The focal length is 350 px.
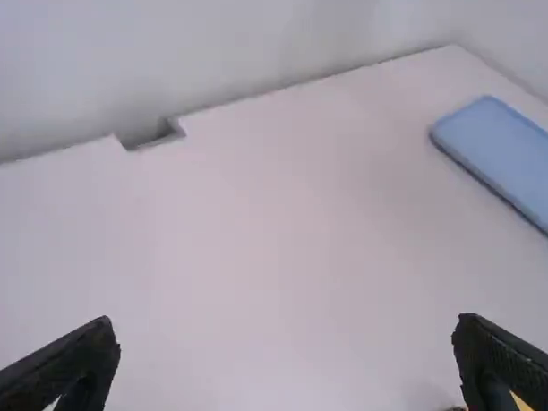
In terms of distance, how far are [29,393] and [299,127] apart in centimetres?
41.9

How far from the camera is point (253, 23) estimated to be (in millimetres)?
404

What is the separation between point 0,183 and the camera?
298 mm

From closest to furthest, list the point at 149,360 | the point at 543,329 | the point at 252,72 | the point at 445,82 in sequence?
the point at 149,360
the point at 543,329
the point at 252,72
the point at 445,82

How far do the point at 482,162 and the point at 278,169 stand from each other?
32.8 centimetres

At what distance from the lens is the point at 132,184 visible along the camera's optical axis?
1.089 feet

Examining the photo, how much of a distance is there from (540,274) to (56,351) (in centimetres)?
49.4

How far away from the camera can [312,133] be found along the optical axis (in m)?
0.454

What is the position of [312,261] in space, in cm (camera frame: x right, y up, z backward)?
(3.6, -5.3, -33.0)

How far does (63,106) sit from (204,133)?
5.42 inches

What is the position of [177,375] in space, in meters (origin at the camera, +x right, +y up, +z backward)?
(-0.067, -0.118, -0.242)

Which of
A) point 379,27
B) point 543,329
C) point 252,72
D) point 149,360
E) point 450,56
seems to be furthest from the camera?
point 450,56

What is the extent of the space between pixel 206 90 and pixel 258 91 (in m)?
0.091

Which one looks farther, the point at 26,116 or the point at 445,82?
the point at 445,82

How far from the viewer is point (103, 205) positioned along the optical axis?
310mm

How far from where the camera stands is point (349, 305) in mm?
311

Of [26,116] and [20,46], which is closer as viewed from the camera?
[20,46]

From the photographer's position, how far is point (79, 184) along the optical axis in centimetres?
31.7

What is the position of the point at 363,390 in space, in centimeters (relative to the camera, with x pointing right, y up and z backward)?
(6.9, -14.4, -26.7)

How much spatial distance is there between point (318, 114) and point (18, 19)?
1.098 ft

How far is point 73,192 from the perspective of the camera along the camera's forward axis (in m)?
0.311

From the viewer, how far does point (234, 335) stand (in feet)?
0.884
